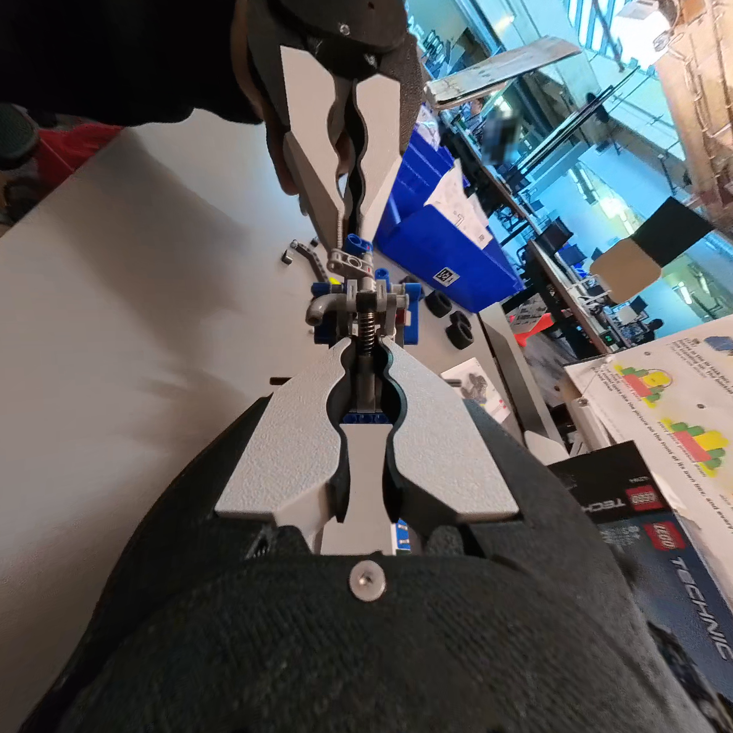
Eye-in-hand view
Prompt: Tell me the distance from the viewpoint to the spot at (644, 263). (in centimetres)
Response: 160.0

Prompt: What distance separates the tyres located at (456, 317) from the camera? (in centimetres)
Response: 52.9

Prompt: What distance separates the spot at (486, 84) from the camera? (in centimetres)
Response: 101.3

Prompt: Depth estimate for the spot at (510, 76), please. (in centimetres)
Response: 99.4

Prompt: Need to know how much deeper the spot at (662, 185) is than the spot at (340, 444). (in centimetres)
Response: 477.8

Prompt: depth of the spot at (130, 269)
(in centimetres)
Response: 20.5

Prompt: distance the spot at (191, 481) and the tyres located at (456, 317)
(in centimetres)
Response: 51.1

